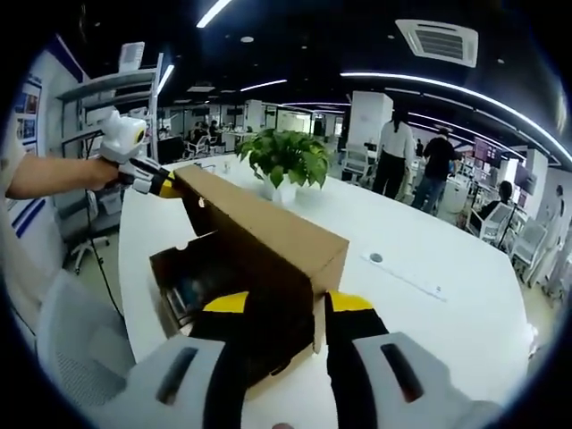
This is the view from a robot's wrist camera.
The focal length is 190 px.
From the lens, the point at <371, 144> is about 4.60 m away.
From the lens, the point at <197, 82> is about 4.37 m away.
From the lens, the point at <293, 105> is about 5.88 m away.
